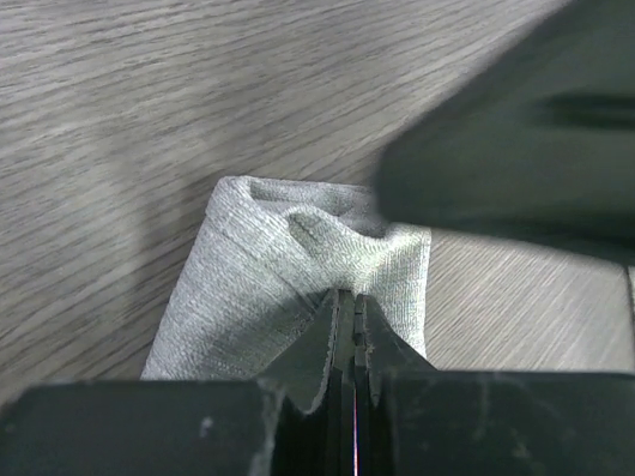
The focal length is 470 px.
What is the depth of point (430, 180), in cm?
8.0
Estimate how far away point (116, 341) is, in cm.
11.9
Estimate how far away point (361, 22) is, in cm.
16.7
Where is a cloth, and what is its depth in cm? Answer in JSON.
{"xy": [278, 242], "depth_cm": 12.8}
